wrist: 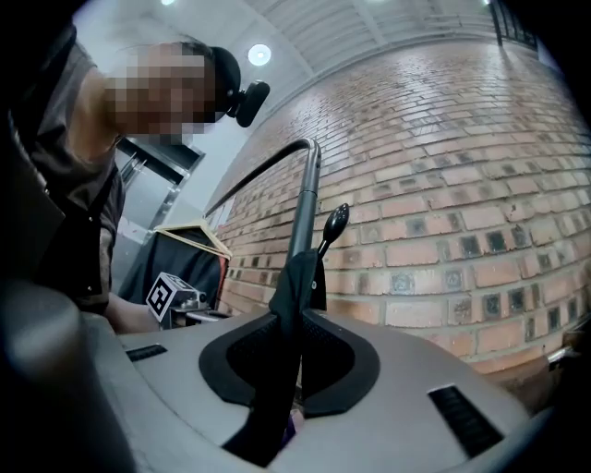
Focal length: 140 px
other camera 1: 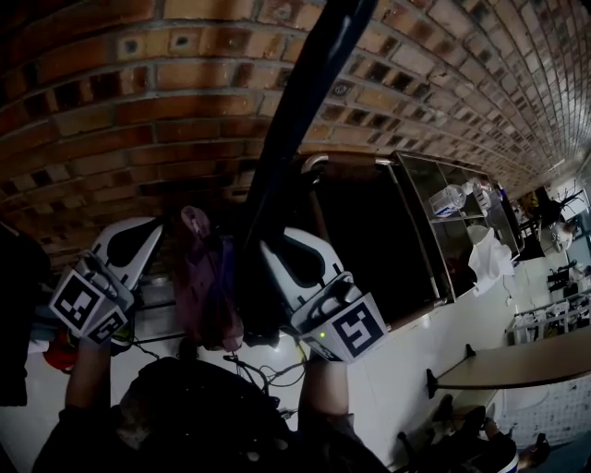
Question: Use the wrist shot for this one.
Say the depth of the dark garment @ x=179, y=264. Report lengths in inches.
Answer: 23.0 in

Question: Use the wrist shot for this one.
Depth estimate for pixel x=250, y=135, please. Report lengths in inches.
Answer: 121.5 in

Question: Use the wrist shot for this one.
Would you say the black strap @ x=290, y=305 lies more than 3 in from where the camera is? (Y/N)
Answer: Y

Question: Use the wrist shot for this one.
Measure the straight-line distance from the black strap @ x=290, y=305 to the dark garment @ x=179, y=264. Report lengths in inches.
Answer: 30.2 in

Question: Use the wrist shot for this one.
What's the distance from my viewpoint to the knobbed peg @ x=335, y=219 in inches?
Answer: 5.3 in

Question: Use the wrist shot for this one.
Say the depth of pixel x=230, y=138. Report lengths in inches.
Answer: 109.9 in

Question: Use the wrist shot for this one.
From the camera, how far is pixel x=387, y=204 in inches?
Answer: 12.9 in

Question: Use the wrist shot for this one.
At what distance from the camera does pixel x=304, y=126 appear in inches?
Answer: 38.2 in

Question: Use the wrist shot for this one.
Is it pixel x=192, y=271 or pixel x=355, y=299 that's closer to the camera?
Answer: pixel x=355, y=299

